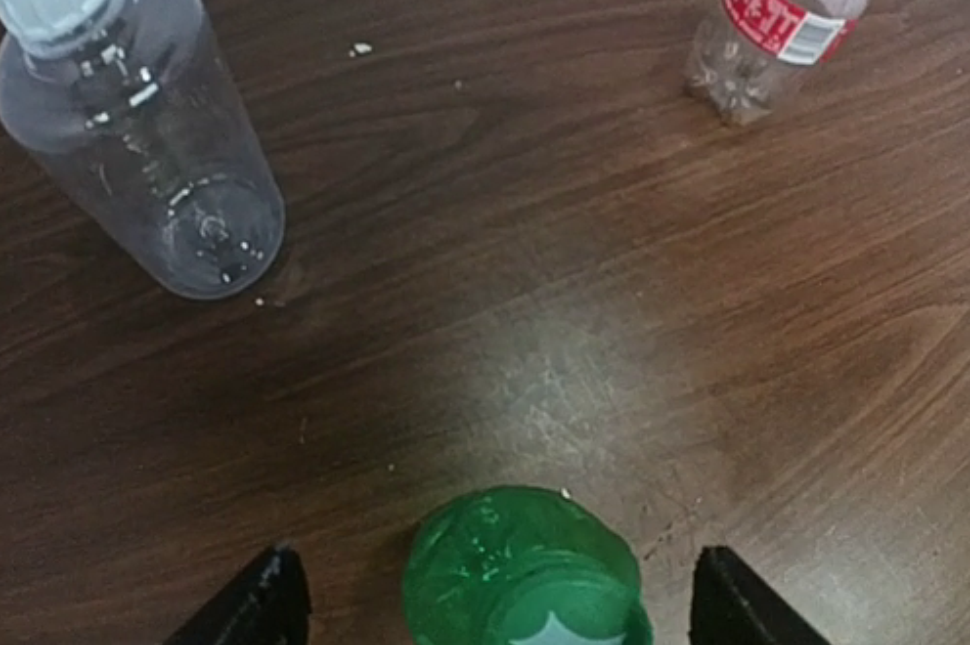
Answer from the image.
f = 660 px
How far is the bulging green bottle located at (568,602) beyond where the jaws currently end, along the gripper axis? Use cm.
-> 0.7 centimetres
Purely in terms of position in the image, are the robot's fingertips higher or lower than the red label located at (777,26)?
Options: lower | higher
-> lower
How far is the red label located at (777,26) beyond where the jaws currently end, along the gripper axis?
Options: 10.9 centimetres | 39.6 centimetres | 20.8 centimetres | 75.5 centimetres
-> 20.8 centimetres
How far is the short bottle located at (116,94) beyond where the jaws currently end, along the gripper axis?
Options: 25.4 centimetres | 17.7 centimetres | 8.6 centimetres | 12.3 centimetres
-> 8.6 centimetres
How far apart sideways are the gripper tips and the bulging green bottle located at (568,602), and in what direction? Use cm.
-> Right by 1.2 centimetres
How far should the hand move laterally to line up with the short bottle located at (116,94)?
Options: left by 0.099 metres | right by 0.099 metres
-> left by 0.099 metres
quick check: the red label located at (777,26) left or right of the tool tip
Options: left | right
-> right
